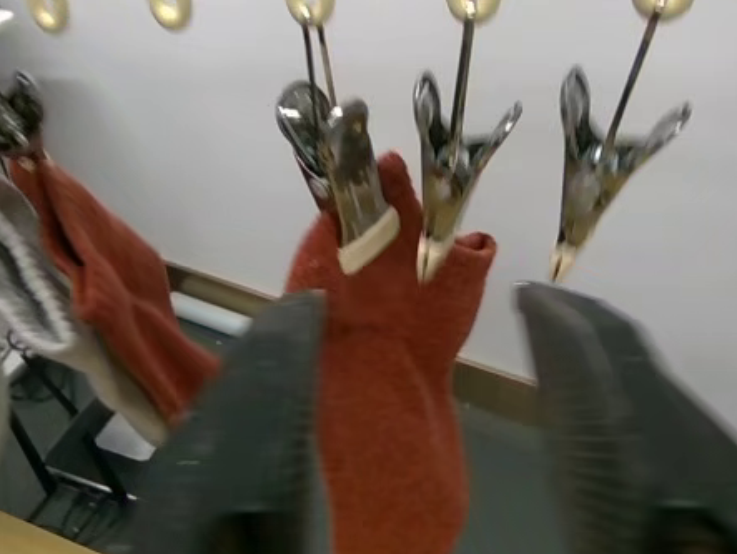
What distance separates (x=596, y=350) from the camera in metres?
0.079

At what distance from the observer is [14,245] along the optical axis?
21.5 cm

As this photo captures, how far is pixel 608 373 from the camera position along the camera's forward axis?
0.247 feet

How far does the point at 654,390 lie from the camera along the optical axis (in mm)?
73

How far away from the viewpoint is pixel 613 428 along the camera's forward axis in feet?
0.230

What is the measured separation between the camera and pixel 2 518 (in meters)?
0.341

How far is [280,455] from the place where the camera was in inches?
2.62

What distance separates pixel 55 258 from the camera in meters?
0.223
